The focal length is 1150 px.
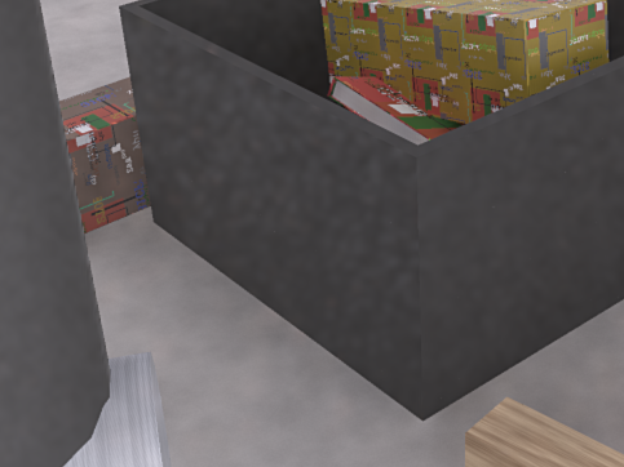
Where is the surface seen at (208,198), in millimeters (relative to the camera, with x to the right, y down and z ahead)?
(-69, -24, 770)

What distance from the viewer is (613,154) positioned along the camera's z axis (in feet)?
2.183

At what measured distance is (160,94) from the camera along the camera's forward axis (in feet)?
2.527

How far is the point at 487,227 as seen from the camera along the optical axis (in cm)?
61.9

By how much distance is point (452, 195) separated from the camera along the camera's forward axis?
0.591 metres

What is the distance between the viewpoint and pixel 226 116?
2.318 ft

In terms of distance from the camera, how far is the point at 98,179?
84.2cm

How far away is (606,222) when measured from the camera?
0.689 meters

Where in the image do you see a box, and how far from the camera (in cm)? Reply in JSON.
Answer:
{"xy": [463, 43], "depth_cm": 69.1}

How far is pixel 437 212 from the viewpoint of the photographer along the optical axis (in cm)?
58.8
